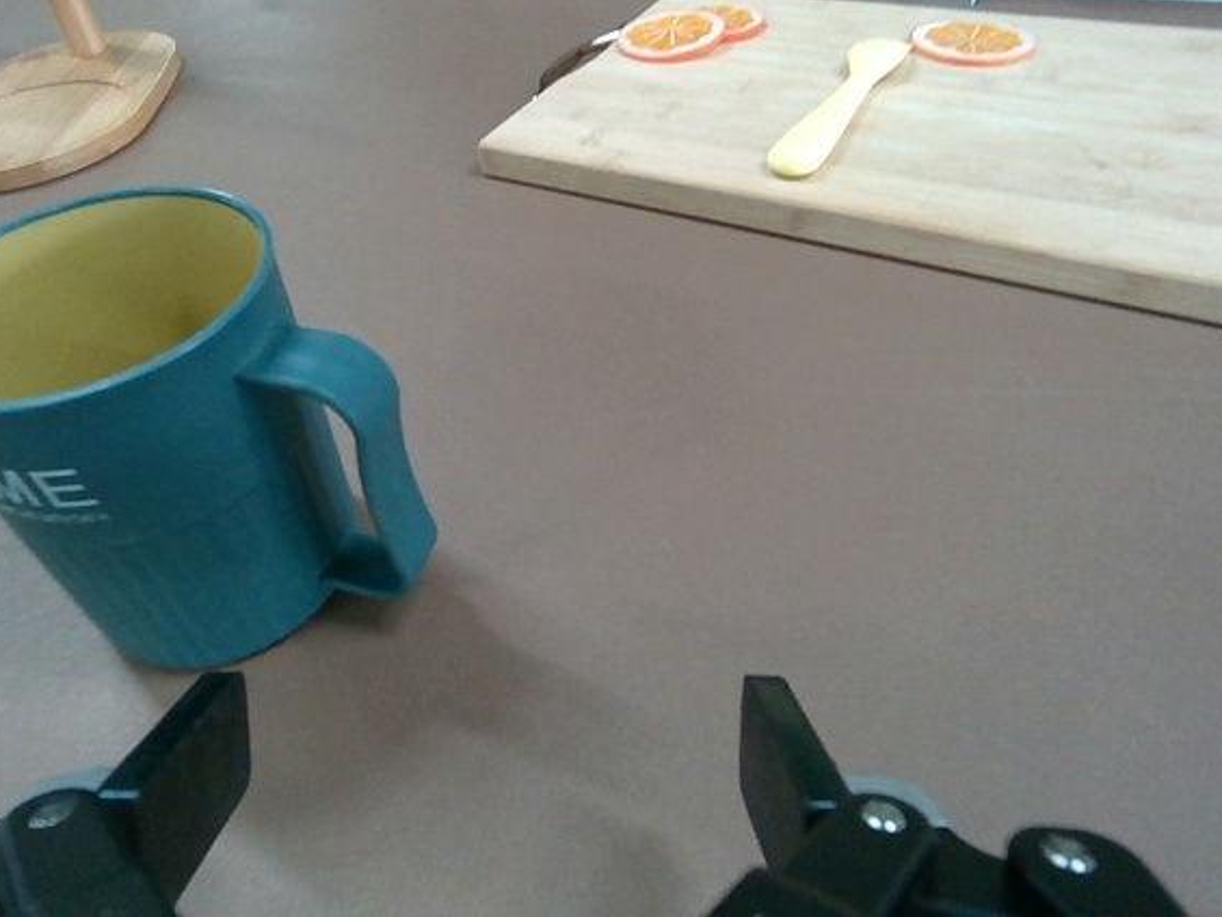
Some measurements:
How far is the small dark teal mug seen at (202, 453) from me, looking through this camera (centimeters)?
17.2 centimeters.

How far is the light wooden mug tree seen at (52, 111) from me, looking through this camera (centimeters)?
48.9 centimeters.

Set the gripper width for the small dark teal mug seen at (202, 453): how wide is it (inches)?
3.0 inches.

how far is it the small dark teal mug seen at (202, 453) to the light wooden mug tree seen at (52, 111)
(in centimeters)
42.7 centimeters.

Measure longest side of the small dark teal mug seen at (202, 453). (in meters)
0.121 meters.

